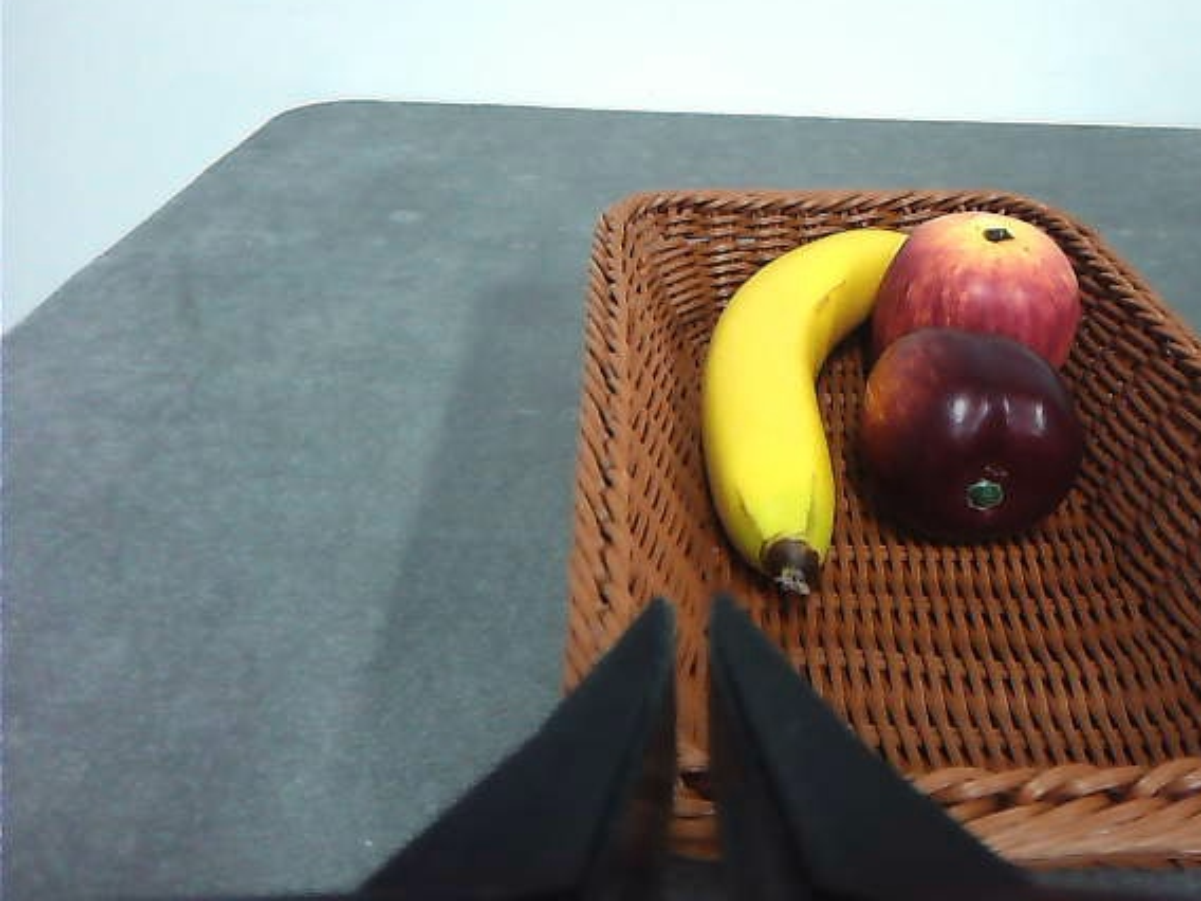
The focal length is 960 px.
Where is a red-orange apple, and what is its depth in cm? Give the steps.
Position in the image: (969, 271)
Edges: (882, 281), (1076, 293)
Span in pixels = sqrt((1076 - 882)**2 + (293 - 281)**2) = 194 px
Real span ~ 6.5 cm
Depth = focal length * real span / span in pixels = 960 * 6.5 / 194 = 32.2 cm
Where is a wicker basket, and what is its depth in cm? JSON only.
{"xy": [1115, 684], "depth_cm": 25.4}
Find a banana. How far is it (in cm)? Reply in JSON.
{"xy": [768, 457], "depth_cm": 27.2}
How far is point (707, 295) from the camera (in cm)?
39.6
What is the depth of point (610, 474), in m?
0.230
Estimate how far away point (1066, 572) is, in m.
0.289
